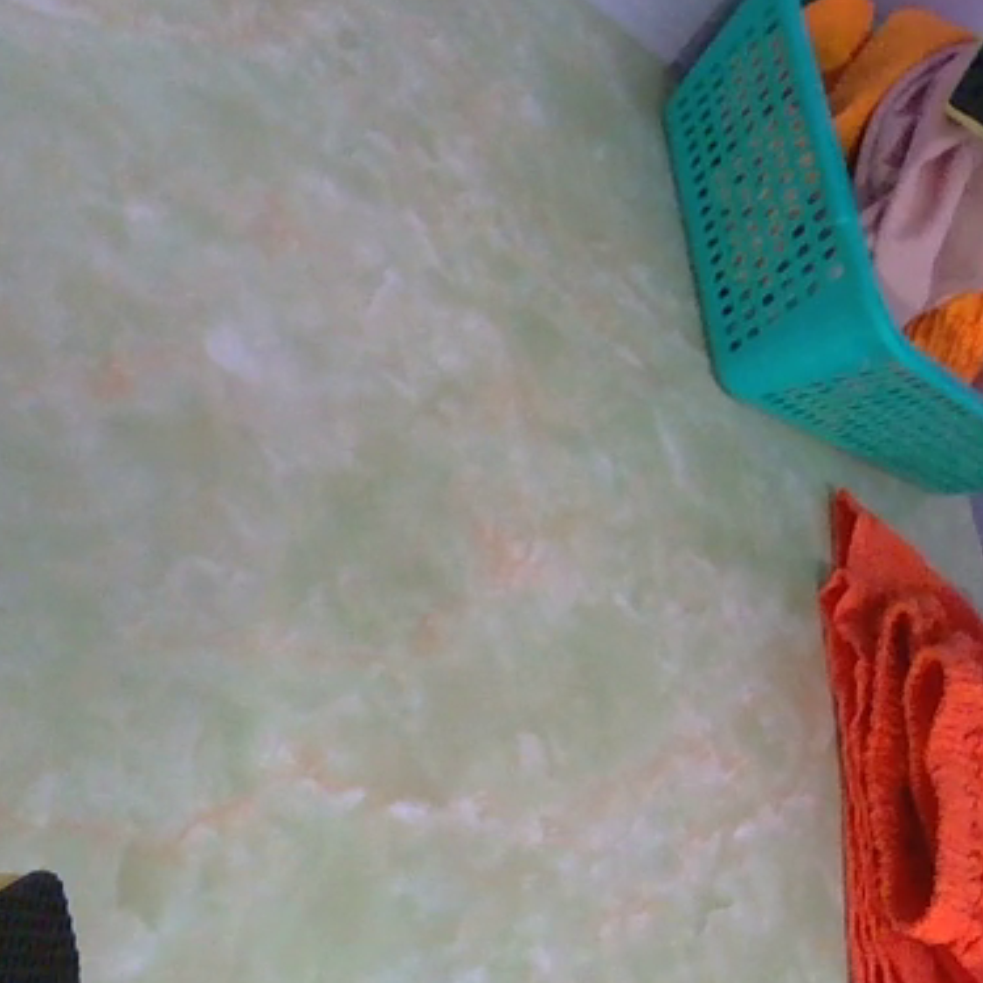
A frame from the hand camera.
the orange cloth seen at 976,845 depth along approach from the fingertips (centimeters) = 28.4
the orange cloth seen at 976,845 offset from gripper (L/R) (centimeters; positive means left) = -19.1
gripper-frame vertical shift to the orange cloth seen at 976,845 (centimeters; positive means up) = -28.3
